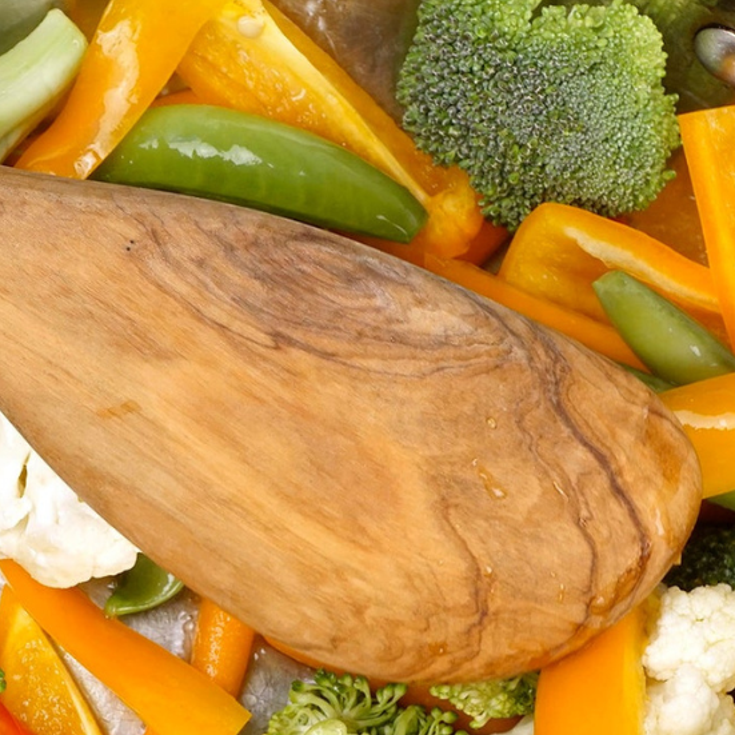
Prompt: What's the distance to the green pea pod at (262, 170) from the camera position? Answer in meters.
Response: 0.390 m

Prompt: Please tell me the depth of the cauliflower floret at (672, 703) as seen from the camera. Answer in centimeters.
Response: 37.1 cm

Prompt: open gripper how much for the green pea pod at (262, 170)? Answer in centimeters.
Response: 1.5 cm

